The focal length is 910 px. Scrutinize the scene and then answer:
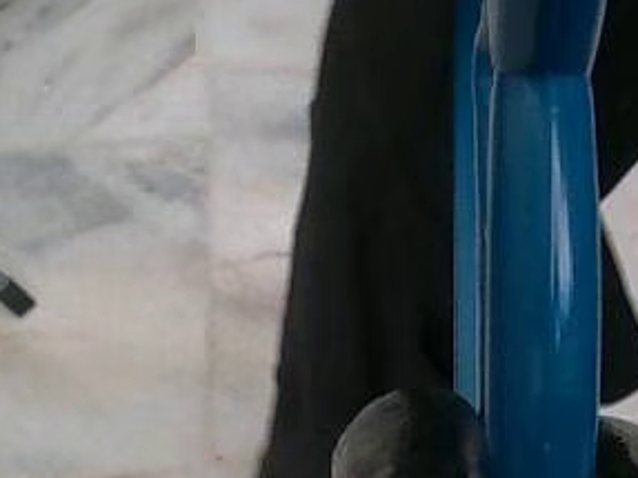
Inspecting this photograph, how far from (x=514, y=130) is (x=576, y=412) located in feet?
0.073

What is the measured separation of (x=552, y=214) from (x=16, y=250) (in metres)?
0.899

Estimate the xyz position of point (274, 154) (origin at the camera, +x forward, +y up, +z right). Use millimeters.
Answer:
(921, 81, -42)

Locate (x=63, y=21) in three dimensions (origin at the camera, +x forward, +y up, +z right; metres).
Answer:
(1.036, 0.229, -0.270)

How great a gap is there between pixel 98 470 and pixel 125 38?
46.4 centimetres

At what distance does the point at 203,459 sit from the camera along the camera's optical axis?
0.790m

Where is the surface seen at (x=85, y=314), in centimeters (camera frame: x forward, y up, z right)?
(86.9, -7.3, -21.7)

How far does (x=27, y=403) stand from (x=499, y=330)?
0.829 meters

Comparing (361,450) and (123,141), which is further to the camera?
(123,141)

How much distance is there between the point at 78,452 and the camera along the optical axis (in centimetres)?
80.8

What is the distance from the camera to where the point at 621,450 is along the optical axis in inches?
2.81

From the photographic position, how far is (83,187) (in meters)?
0.934

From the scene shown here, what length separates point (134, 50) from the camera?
1004 mm

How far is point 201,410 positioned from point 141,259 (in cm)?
16.6

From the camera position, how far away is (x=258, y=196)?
0.901 metres

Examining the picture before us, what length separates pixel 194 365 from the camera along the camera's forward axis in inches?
32.71

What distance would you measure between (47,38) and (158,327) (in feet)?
1.206

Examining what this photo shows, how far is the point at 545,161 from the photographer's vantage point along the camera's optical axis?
0.069m

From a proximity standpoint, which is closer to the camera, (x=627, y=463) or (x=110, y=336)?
(x=627, y=463)

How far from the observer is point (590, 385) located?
6.6 cm

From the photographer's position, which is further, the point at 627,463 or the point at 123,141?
the point at 123,141
